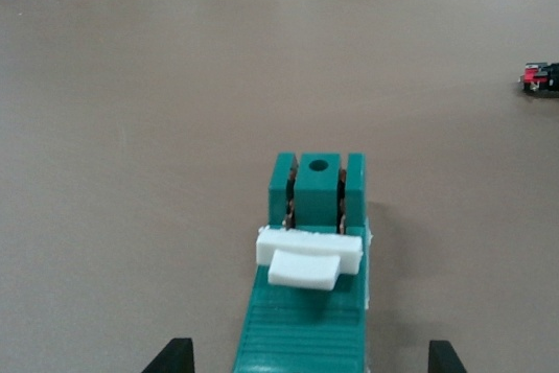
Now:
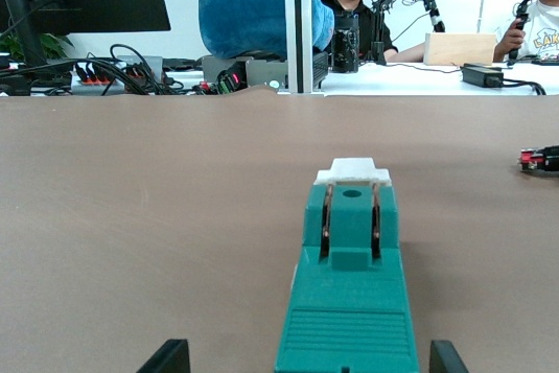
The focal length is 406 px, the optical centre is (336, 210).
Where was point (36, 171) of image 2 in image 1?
[9, 105]
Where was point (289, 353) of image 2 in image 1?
[246, 357]
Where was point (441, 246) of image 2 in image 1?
[421, 196]
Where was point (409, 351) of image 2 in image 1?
[357, 355]
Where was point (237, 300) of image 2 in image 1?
[214, 267]
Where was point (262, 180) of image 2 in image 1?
[244, 111]
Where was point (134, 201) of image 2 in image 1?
[112, 143]
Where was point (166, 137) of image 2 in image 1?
[143, 51]
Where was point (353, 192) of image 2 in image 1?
[320, 163]
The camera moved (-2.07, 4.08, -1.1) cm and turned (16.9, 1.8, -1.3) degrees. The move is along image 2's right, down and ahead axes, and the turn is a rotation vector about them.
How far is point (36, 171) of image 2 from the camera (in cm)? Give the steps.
In image 1: (9, 105)
Lens distortion: small
Corrected for the turn = (9, 105) rotated by (-16.9, -1.8, 1.3) degrees = (0, 219)
Parallax in y = 219 - 171 = 48 px
Pixels from centre = 219 - 210 = 9 px
Depth = (focal length × move down - pixels from centre × move ahead) / parallax = (406 × 4.08 - 9 × (-1.1)) / 48 = (1656.48 - (-9.9)) / 48 = 1666.38 / 48 = 34.7 cm
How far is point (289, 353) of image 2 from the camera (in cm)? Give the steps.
In image 1: (246, 357)
Lens distortion: small
Corrected for the turn = (246, 357) rotated by (-16.9, -1.8, 1.3) degrees = (210, 513)
Parallax in y = 513 - 353 = 160 px
Pixels from centre = 513 - 210 = 303 px
Depth = (focal length × move down - pixels from centre × move ahead) / parallax = (406 × 4.08 - 303 × (-1.1)) / 160 = (1656.48 - (-333.3)) / 160 = 1989.78 / 160 = 12.4 cm
